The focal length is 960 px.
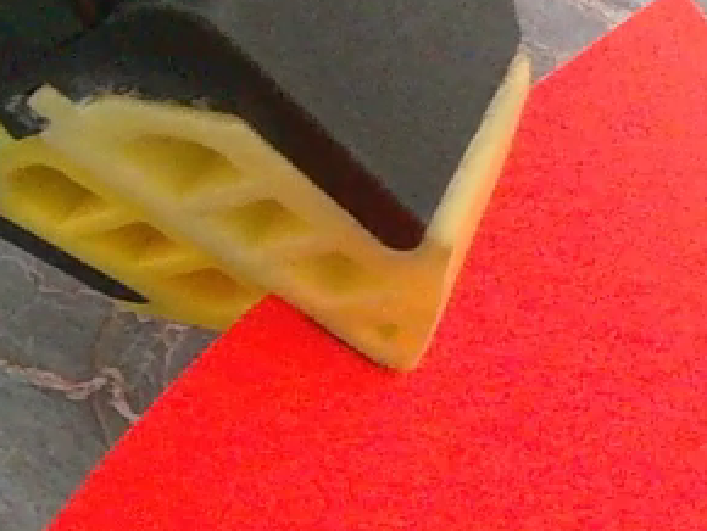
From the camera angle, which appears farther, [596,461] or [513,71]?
[596,461]

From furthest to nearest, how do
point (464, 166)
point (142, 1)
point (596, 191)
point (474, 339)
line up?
point (596, 191) > point (474, 339) > point (464, 166) > point (142, 1)

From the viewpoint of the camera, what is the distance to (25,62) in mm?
80

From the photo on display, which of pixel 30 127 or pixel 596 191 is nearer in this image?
pixel 30 127

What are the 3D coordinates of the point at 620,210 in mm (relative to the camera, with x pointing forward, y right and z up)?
(165, 43, 9)

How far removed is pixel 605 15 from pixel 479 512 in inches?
6.46

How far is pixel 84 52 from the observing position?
3.07 inches

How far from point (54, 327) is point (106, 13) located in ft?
0.31

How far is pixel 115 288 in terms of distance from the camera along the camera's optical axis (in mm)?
120

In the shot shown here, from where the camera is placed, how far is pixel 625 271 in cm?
15.8

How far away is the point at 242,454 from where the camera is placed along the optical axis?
0.344ft

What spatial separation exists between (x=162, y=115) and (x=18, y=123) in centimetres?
1.7

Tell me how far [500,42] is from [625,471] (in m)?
0.07

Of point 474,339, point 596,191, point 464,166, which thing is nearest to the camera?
point 464,166

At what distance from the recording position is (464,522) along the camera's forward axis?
12.0 cm

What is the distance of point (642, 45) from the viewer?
194mm

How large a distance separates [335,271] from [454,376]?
2.9 cm

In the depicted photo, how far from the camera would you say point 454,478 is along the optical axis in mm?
122

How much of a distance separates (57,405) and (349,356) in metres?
0.06

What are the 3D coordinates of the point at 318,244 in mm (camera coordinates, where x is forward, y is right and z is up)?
(99, -4, 2)

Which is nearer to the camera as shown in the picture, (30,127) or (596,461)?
(30,127)

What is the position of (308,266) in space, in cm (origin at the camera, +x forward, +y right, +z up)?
(10.7, -0.5, 0.0)

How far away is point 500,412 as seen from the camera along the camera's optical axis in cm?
13.1
